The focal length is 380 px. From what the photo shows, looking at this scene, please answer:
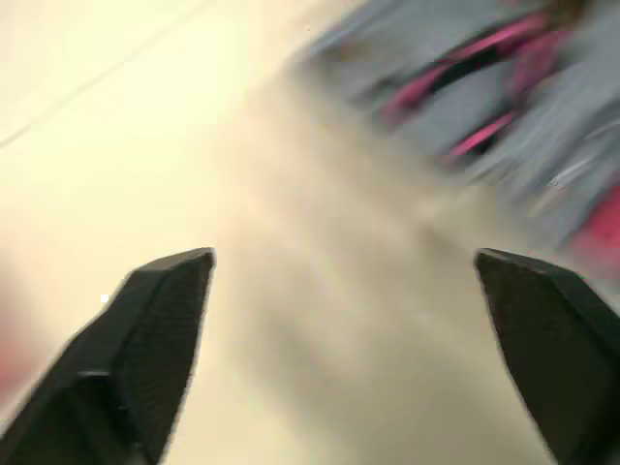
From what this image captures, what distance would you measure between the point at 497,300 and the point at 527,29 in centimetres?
19.5

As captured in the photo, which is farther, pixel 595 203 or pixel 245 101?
pixel 245 101

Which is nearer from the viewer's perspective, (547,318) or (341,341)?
(547,318)

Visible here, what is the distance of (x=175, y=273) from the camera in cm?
7.6

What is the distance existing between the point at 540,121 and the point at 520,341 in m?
0.14

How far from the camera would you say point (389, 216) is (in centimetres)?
18.4

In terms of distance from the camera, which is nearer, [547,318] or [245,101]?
[547,318]

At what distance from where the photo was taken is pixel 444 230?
17.8 centimetres

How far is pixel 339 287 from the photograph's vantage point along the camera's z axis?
0.17 metres

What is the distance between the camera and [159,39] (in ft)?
0.86

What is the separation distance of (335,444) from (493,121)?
16.2 cm

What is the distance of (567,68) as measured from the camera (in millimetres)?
200

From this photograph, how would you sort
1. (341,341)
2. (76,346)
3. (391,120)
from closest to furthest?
(76,346) → (341,341) → (391,120)

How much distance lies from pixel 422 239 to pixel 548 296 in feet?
0.35

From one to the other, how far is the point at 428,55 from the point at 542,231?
0.379 feet

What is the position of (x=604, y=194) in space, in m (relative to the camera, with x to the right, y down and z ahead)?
(0.131, -0.016, 0.168)

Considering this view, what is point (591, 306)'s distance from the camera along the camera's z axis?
6.4 centimetres

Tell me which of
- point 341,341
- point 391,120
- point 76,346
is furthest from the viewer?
point 391,120

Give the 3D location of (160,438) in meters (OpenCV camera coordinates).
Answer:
(-0.026, 0.037, 0.067)

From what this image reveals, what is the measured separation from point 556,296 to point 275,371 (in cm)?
10.7

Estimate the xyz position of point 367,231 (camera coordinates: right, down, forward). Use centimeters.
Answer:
(2.7, 0.0, 18.2)

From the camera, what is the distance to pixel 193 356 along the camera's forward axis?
0.277 feet

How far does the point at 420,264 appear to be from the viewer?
172mm
